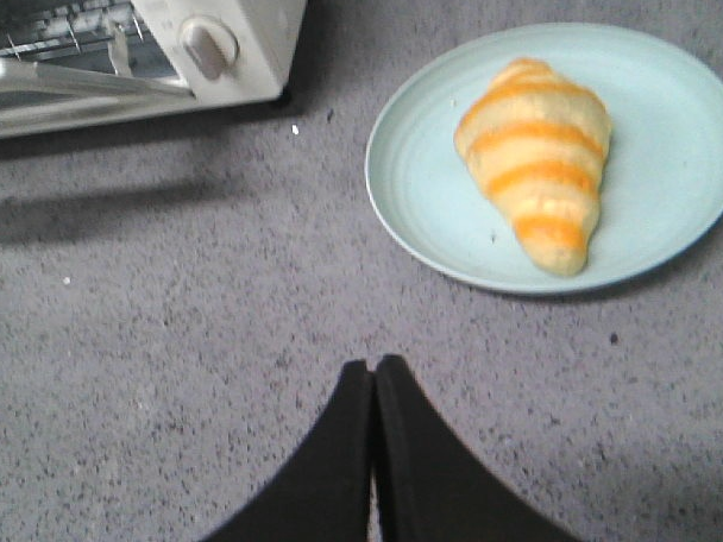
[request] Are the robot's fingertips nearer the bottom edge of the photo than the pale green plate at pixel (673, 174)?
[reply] Yes.
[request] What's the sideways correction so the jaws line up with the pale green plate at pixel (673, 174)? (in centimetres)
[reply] 16.2 cm right.
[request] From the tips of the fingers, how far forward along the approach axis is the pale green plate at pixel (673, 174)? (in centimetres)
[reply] 21.0 cm.
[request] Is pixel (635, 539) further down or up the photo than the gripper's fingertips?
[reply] Down.
